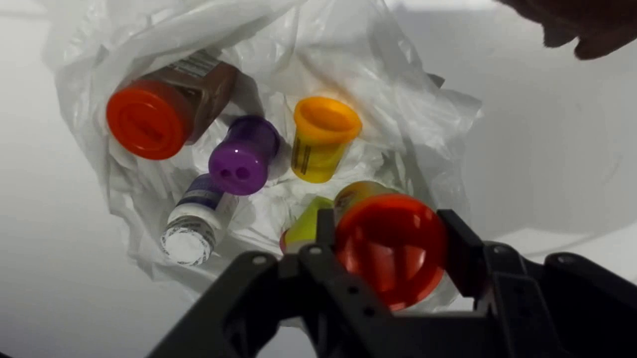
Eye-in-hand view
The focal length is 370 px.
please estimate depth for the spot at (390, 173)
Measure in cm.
31.3

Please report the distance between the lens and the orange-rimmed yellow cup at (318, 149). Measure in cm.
26.8

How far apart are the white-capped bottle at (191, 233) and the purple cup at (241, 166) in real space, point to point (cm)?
6.4

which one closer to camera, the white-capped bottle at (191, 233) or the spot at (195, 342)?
spot at (195, 342)

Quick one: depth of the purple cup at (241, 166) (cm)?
27.0

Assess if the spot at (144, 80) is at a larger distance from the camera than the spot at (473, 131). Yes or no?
No.

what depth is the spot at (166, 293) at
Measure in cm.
46.4

